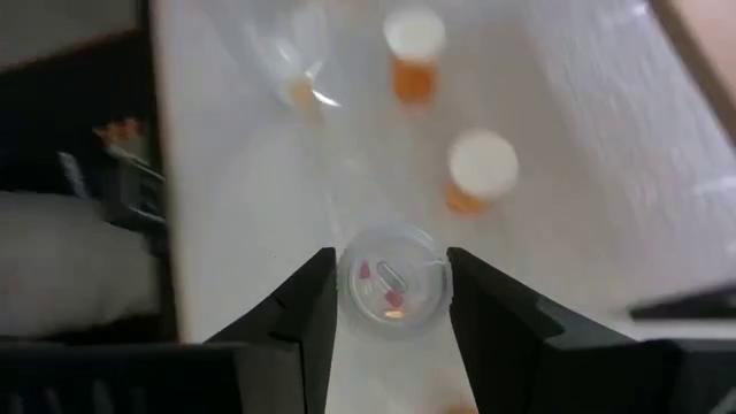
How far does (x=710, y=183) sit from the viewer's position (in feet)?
0.954

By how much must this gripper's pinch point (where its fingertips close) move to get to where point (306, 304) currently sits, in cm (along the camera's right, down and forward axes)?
(-2.2, 0.0, -3.8)

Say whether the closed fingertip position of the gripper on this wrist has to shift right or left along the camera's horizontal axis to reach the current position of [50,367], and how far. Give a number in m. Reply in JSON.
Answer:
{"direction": "left", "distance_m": 0.039}

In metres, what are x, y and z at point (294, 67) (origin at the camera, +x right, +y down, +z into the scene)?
(-0.060, -0.117, 0.316)

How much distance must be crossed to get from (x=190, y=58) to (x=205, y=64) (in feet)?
0.068

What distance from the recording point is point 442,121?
0.335m

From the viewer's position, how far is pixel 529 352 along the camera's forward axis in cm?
6.4

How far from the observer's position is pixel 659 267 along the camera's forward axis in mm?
277

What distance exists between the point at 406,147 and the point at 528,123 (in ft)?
0.356

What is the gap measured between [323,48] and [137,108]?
0.216 meters

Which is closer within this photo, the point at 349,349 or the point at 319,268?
the point at 319,268

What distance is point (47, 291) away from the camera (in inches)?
19.49

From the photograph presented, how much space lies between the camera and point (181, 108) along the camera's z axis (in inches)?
14.58

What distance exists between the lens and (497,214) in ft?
0.995

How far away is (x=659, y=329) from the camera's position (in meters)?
0.263

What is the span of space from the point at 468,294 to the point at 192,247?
294 mm

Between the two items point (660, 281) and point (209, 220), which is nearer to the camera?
point (660, 281)

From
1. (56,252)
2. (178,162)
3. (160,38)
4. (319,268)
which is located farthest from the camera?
(56,252)

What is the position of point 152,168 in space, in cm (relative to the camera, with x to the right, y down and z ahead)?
(-19.7, -3.4, 34.1)

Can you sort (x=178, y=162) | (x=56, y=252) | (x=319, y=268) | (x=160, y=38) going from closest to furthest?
(x=319, y=268), (x=178, y=162), (x=160, y=38), (x=56, y=252)

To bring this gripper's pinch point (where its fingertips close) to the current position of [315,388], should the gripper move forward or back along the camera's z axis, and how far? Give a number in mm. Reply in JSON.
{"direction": "back", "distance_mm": 39}

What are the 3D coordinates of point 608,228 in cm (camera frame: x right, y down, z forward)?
(19.1, 1.8, 29.0)

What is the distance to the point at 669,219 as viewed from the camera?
286mm

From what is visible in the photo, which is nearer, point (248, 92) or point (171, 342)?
point (171, 342)

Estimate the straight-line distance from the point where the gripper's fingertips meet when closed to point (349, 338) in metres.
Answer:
0.198

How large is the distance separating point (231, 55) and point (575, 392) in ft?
1.358

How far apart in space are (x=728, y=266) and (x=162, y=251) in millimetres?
448
